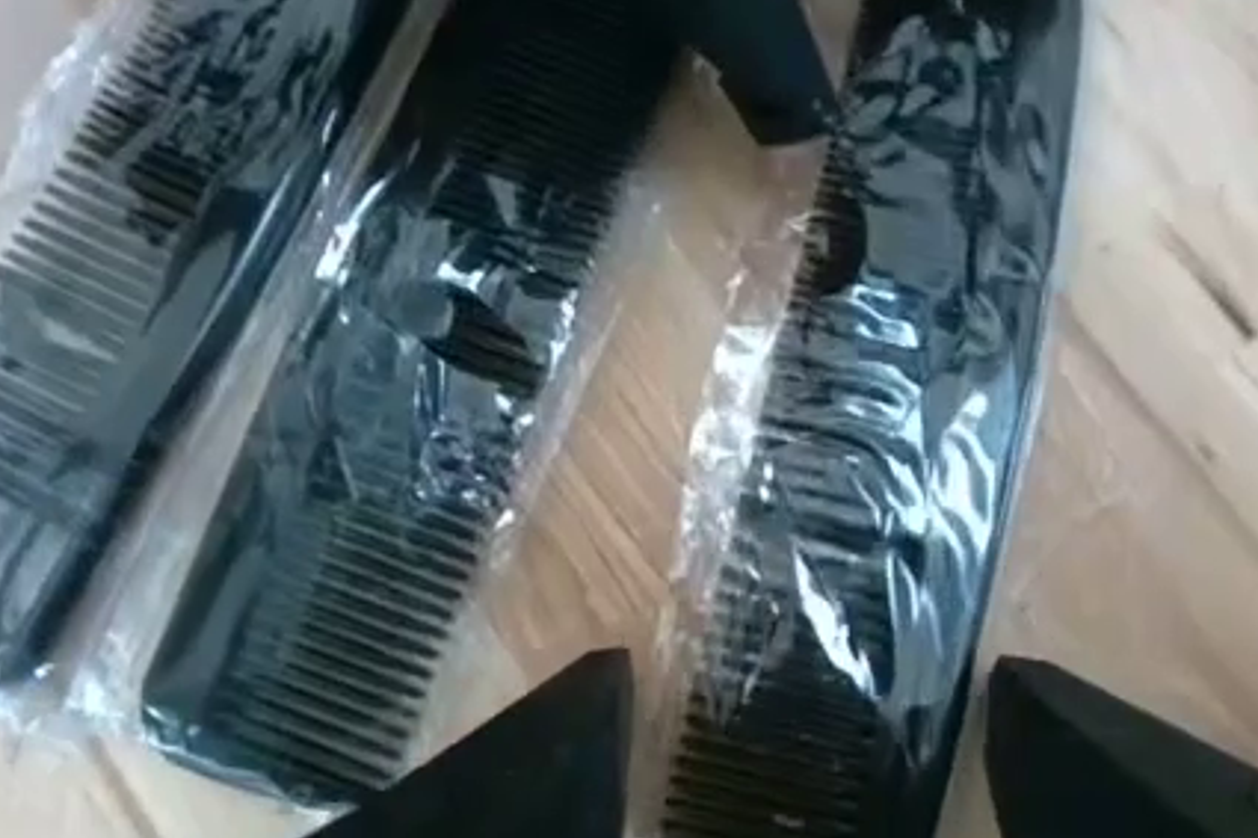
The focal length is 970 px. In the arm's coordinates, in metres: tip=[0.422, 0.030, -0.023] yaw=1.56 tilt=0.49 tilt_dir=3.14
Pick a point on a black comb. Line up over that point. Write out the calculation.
Black comb: at (812, 759)
Going straight down, the gripper lands at: (811, 685)
Error right in the picture: about -0.002 m
Error up in the picture: about -0.006 m
Picture right, in the arm's axes = (cos(yaw), sin(yaw)) = (cos(1.56), sin(1.56)) = (0.011, 1.000)
Picture up, in the arm's axes = (-sin(yaw), cos(yaw)) = (-1.000, 0.011)
Move = error right * picture right + error up * picture up = -0.002 * (0.011, 1.000) + (-0.006) * (-1.000, 0.011) = (0.006, -0.002) m
New position = tip + move = (0.422, 0.030) + (0.006, -0.002) = (0.428, 0.028) m
Distance to move = sqrt(0.006^2 + (-0.002)^2) = 0.006 m
Lined up already (within 0.02 m)? 0.006 < 0.02, so yes
